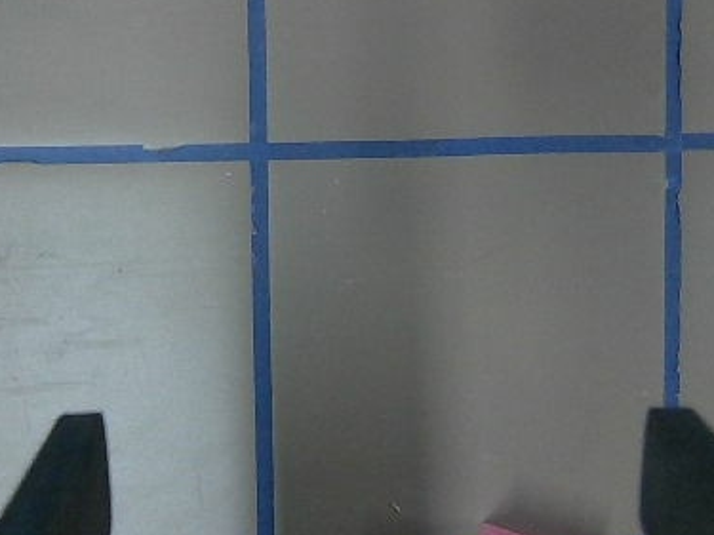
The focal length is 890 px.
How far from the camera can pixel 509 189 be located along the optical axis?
50.9 cm

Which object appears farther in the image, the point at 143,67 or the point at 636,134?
the point at 636,134

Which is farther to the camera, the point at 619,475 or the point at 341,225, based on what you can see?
the point at 619,475

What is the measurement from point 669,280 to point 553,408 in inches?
3.94

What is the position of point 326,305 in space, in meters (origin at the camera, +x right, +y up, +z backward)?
(-0.017, -0.021, -0.503)

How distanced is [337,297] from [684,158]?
21.5 centimetres

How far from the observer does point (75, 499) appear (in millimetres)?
125

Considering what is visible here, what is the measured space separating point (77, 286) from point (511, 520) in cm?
28.3

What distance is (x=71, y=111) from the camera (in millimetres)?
472

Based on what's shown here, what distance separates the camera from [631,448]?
1.763 feet

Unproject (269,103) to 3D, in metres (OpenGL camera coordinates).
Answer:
(-0.048, 0.090, -0.485)

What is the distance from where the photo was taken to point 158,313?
491 millimetres

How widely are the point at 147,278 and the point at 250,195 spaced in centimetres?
7.3

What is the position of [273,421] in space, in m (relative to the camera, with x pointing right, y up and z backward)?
(-0.048, -0.087, -0.507)

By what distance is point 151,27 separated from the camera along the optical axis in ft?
1.548

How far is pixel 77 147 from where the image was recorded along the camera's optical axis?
47.5cm

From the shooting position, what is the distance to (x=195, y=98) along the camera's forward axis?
48.0 centimetres

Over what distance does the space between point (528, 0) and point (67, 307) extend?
1.010ft

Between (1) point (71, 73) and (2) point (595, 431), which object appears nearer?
(1) point (71, 73)

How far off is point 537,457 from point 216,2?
31.7cm

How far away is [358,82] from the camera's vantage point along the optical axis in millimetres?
490
